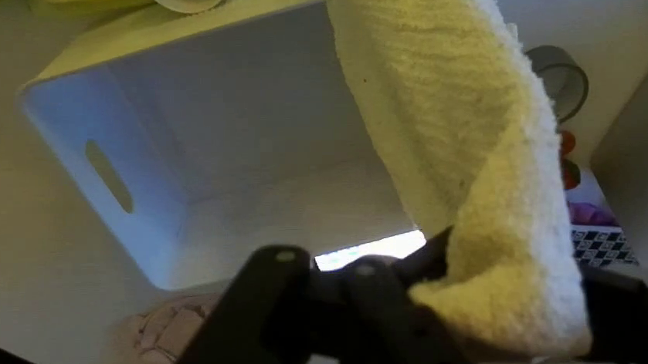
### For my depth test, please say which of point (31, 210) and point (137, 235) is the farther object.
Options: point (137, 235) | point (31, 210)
point (31, 210)

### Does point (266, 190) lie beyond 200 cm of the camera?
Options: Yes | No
No

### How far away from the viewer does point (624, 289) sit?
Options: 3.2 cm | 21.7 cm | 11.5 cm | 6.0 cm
11.5 cm

